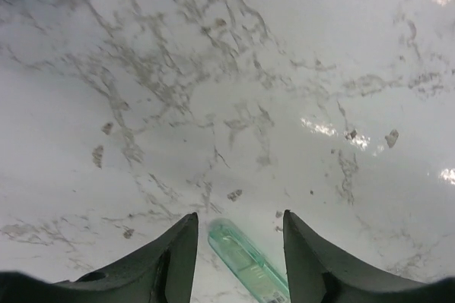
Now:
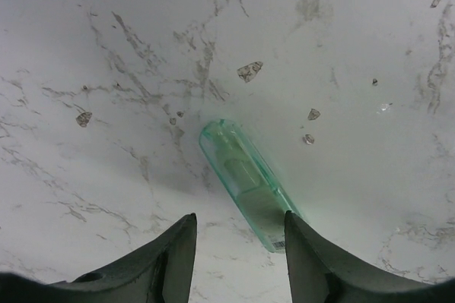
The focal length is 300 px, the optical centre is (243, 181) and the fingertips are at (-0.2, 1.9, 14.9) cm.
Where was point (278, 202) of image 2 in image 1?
[266, 272]
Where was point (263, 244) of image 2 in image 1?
out of view
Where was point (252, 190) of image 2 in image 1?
[247, 267]
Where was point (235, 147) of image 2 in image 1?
[232, 242]
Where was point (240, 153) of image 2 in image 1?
[235, 245]
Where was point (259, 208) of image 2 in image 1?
[254, 278]
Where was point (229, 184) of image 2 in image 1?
[231, 265]
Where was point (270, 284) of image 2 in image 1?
out of view
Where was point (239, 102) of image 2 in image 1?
[230, 213]
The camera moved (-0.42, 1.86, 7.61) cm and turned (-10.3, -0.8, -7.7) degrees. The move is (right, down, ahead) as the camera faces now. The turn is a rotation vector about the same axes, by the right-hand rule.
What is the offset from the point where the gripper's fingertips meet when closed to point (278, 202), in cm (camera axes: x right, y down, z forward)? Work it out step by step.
Same point in image 1: (266, 272)
Lens distortion: small
With the camera's turn undone = (266, 272) rotated by (10.3, 0.8, 7.7) degrees = (261, 218)
Disparity in x = 261 - 278 = -17 px
Pixels from centre = 261 - 243 = 18 px
Depth = (focal length * move right - pixels from centre * move ahead) / disparity = (300 * (-0.42) - 18 * 7.61) / (-17) = (-126 - 136.98) / (-17) = -262.98 / (-17) = 15.5 cm
Right of the camera = (x - centre x) * depth / focal length = (278 - 243) * 15.5 / 300 = 1.8 cm
Down from the camera = (y - centre y) * depth / focal length = (202 - 181) * 15.5 / 300 = 1.1 cm
Offset = (right, down, depth) - fingertips = (1.8, 1.1, 15.5) - (-0.2, 1.9, 14.9) = (2.0, -0.8, 0.6) cm
Is that point where the fingertips would close? maybe
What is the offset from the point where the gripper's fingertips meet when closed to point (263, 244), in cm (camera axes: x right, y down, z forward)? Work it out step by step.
Same point in image 1: out of view, so can't triangulate
Depth by eye: about 16.9 cm
Right of the camera = (x - centre x) * depth / focal length = (263 - 243) * 16.9 / 300 = 1.1 cm
Down from the camera = (y - centre y) * depth / focal length = (244 - 181) * 16.9 / 300 = 3.5 cm
Offset = (right, down, depth) - fingertips = (1.1, 3.5, 16.9) - (-0.2, 1.9, 14.9) = (1.3, 1.6, 2.0) cm
Is that point where the fingertips would close? no
